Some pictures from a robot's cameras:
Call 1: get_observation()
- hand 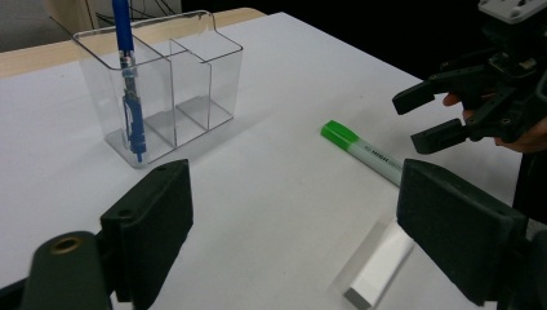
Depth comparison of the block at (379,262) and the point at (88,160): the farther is the point at (88,160).
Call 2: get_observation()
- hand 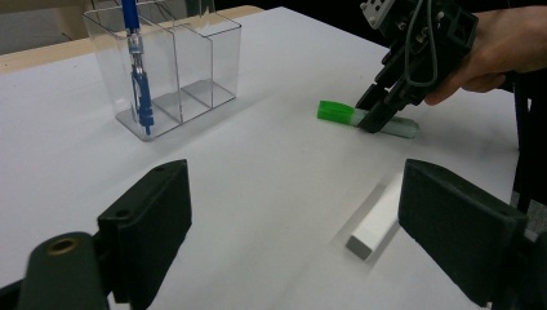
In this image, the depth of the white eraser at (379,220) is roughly 0.21 m.
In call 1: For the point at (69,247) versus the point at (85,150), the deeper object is the point at (85,150).
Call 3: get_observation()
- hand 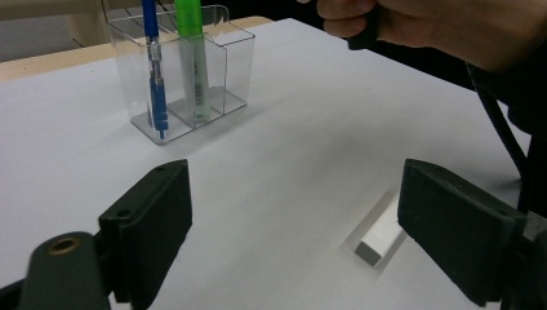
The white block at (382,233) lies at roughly 0.21 m from the camera.
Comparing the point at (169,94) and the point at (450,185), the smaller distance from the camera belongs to the point at (450,185).
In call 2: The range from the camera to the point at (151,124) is 0.26 m.
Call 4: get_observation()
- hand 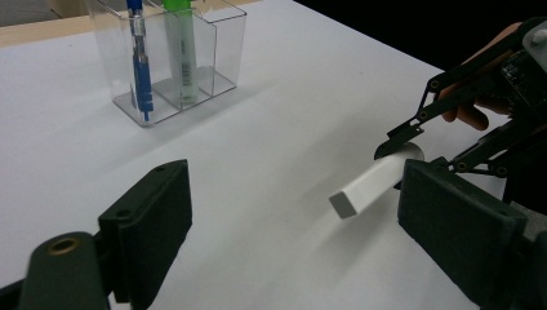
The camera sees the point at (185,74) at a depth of 0.26 m.
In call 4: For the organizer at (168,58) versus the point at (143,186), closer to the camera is the point at (143,186).
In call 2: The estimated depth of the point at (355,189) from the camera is 0.26 m.
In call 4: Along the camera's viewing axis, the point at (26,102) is 0.25 m out.
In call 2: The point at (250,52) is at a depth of 0.44 m.
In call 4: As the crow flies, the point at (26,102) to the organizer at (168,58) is 0.14 m.
